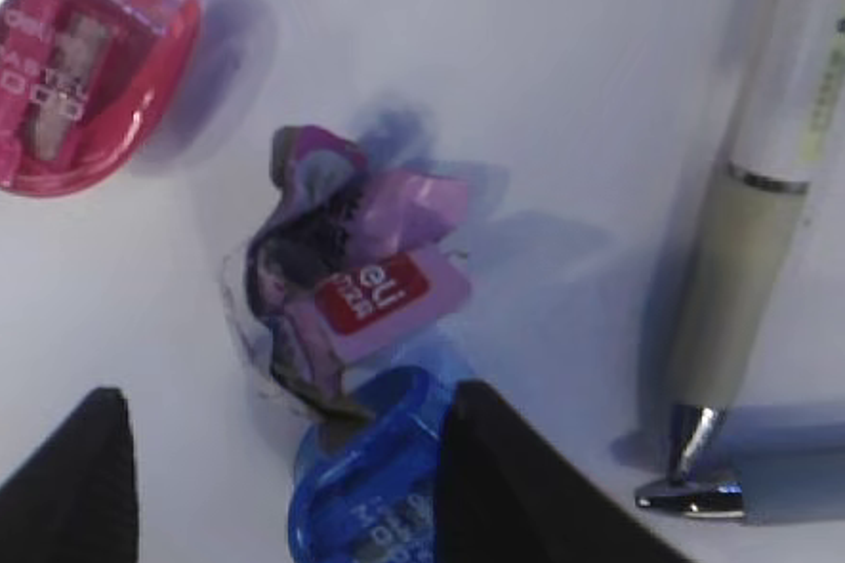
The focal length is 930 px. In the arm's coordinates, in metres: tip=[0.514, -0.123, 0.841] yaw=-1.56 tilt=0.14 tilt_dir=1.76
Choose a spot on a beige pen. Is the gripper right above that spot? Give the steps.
Beige pen: at (790, 136)
Going straight down, the gripper lands at: (287, 364)
Gap right in the image ≈ 0.071 m
Gap up in the image ≈ 0.025 m
Image right, in the arm's axes = (cos(yaw), sin(yaw)) = (cos(-1.56), sin(-1.56)) = (0.011, -1.000)
Image up, in the arm's axes = (-sin(yaw), cos(yaw)) = (1.000, 0.011)
Move = gap right × image right + gap up × image up = 0.071 × (0.011, -1.000) + 0.025 × (1.000, 0.011) = (0.026, -0.071) m
New position = tip + move = (0.514, -0.123) + (0.026, -0.071) = (0.540, -0.194) m
Length of the move = √(0.026² + (-0.071)²) = 0.076 m
Lined up (within 0.02 m)? 0.076 ≥ 0.02, so no
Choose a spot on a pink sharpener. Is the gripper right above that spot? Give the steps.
Pink sharpener: at (56, 52)
Going straight down, the gripper lands at: (287, 364)
Gap right in the image ≈ -0.038 m
Gap up in the image ≈ 0.036 m
Image right, in the arm's axes = (cos(yaw), sin(yaw)) = (cos(-1.56), sin(-1.56)) = (0.011, -1.000)
Image up, in the arm's axes = (-sin(yaw), cos(yaw)) = (1.000, 0.011)
Move = gap right × image right + gap up × image up = -0.038 × (0.011, -1.000) + 0.036 × (1.000, 0.011) = (0.036, 0.038) m
New position = tip + move = (0.514, -0.123) + (0.036, 0.038) = (0.550, -0.085) m
Length of the move = √(0.036² + 0.038²) = 0.052 m
Lined up (within 0.02 m)? 0.052 ≥ 0.02, so no
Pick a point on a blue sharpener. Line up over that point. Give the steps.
Blue sharpener: at (376, 497)
Going straight down, the gripper lands at: (287, 364)
Gap right in the image ≈ 0.014 m
Gap up in the image ≈ -0.035 m
Image right, in the arm's axes = (cos(yaw), sin(yaw)) = (cos(-1.56), sin(-1.56)) = (0.011, -1.000)
Image up, in the arm's axes = (-sin(yaw), cos(yaw)) = (1.000, 0.011)
Move = gap right × image right + gap up × image up = 0.014 × (0.011, -1.000) + (-0.035) × (1.000, 0.011) = (-0.035, -0.014) m
New position = tip + move = (0.514, -0.123) + (-0.035, -0.014) = (0.479, -0.137) m
Length of the move = √((-0.035)² + (-0.014)²) = 0.038 m
Lined up before moving (within 0.02 m)? 0.038 ≥ 0.02, so no
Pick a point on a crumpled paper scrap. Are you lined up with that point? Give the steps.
Crumpled paper scrap: at (332, 283)
Going straight down, the gripper lands at: (287, 364)
Gap right in the image ≈ 0.005 m
Gap up in the image ≈ 0.008 m
Image right, in the arm's axes = (cos(yaw), sin(yaw)) = (cos(-1.56), sin(-1.56)) = (0.011, -1.000)
Image up, in the arm's axes = (-sin(yaw), cos(yaw)) = (1.000, 0.011)
Move = gap right × image right + gap up × image up = 0.005 × (0.011, -1.000) + 0.008 × (1.000, 0.011) = (0.008, -0.005) m
New position = tip + move = (0.514, -0.123) + (0.008, -0.005) = (0.522, -0.128) m
Length of the move = √(0.008² + (-0.005)²) = 0.009 m
Lined up (within 0.02 m)? 0.009 < 0.02, so yes
